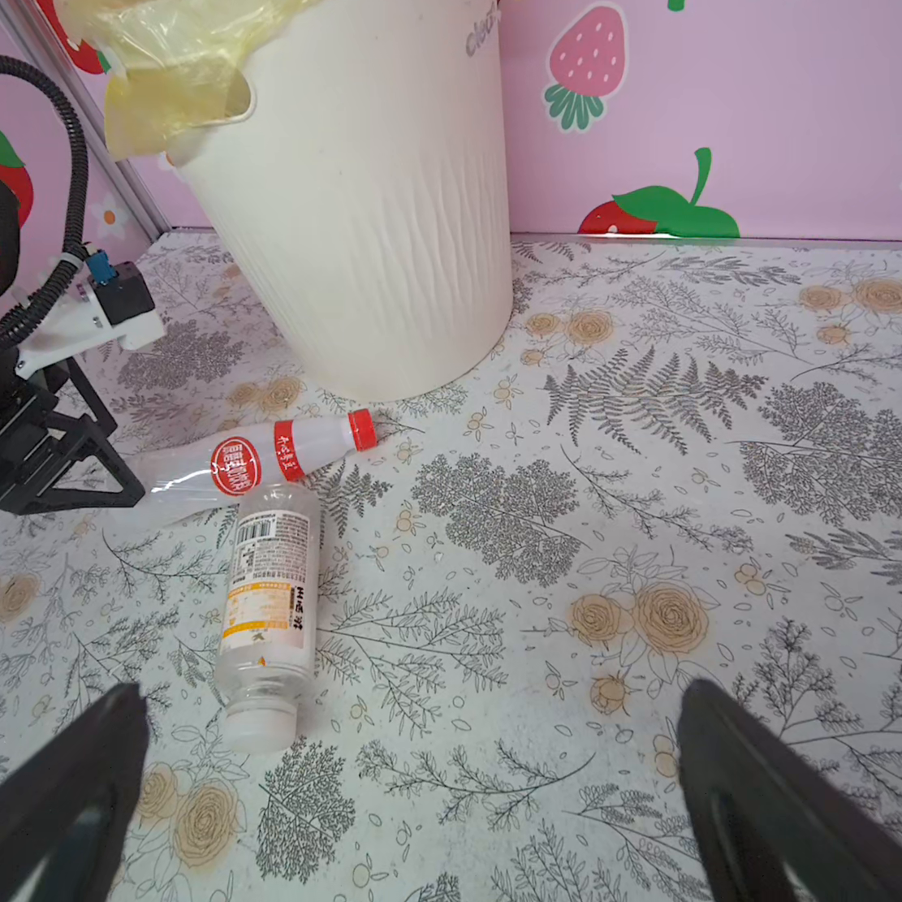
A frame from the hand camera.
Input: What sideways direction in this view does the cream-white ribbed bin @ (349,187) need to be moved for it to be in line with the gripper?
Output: right
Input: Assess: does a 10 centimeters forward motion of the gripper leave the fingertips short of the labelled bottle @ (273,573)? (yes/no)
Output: yes
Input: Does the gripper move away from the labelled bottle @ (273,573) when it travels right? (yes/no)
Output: yes
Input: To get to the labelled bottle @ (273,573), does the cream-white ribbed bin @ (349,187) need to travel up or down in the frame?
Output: down
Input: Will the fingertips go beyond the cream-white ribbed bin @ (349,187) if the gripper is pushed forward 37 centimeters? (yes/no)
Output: yes
